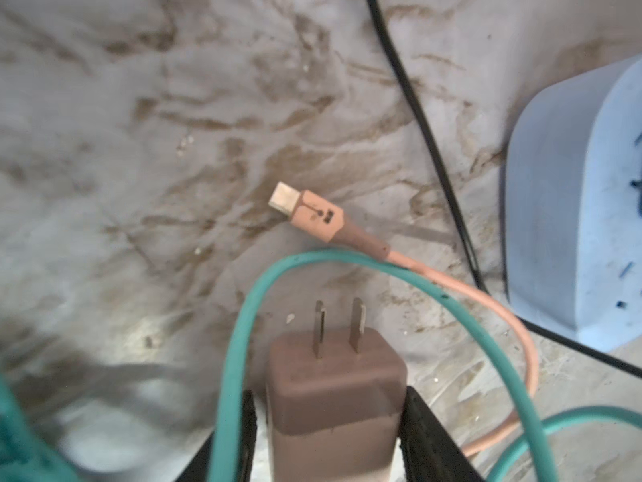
Prompt: Give the 3D distance separating pixel (235, 210) and pixel (445, 66). (Unit: cm) Roughly is fine. Just the number.
Response: 8

Prompt: Give the 3D distance separating the brownish-pink two-prong wall adapter at (336, 388) and pixel (570, 72). (Unit: cm) Roughly is fine. Just the number.
Response: 14

Prompt: Give the 3D distance separating pixel (468, 79) and pixel (74, 104). (Unit: cm) Roughly is fine. Just the number.
Response: 12

